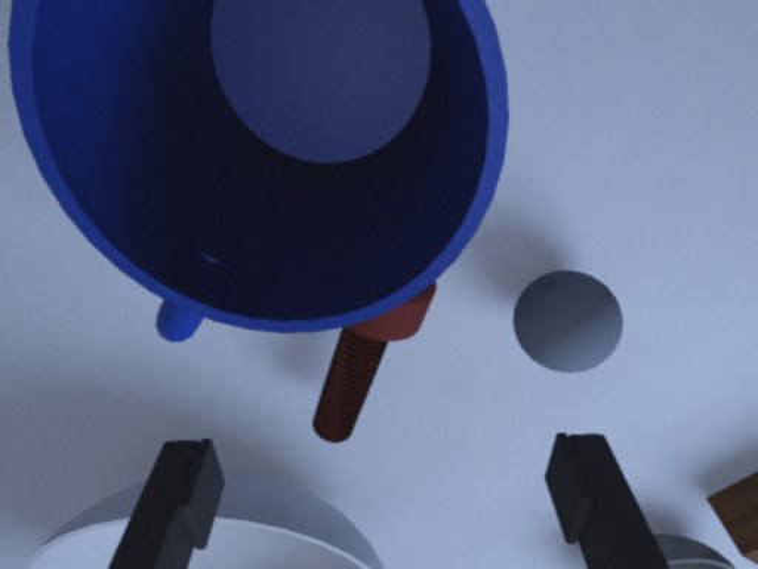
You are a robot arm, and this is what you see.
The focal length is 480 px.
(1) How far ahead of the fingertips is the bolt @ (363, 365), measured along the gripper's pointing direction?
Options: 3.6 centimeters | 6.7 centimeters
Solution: 6.7 centimeters
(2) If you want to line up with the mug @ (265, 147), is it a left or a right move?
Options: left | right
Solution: left
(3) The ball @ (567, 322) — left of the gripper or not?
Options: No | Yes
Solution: No
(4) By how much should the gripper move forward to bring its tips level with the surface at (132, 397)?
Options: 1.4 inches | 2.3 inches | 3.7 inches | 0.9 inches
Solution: 3.7 inches
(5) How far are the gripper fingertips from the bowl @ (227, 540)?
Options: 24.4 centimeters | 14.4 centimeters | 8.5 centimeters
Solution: 24.4 centimeters
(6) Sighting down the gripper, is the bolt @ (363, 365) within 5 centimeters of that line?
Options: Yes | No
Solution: Yes
